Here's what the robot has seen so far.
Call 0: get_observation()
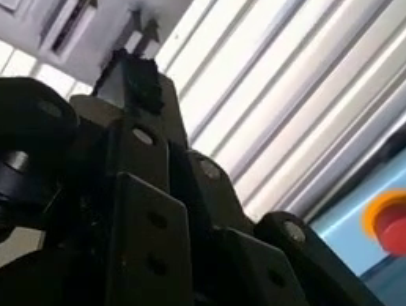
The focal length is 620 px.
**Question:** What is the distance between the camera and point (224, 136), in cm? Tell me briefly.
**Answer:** Maybe 37.6 cm.

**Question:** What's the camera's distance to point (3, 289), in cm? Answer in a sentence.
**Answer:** I'd say 7.6 cm.

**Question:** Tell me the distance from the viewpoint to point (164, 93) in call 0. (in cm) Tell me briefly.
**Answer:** 15.3 cm, roughly.

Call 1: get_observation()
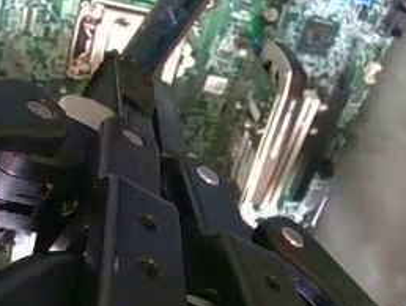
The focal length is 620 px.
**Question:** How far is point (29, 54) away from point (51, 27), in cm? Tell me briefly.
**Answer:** Approximately 2.3 cm.

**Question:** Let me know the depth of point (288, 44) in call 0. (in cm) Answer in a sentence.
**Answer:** It's 34.8 cm away.

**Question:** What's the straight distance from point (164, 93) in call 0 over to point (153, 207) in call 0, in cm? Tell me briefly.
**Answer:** Close to 6.2 cm.

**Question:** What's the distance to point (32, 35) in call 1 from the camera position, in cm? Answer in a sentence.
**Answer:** That's 36.7 cm.

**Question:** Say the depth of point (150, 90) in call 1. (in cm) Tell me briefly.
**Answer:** Roughly 15.3 cm from the viewpoint.

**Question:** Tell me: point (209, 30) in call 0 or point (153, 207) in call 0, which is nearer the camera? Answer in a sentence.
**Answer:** That's point (153, 207) in call 0.

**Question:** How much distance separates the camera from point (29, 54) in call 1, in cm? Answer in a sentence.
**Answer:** It's about 37.3 cm away.

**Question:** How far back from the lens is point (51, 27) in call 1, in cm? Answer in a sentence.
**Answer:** It's roughly 36.6 cm from the lens.

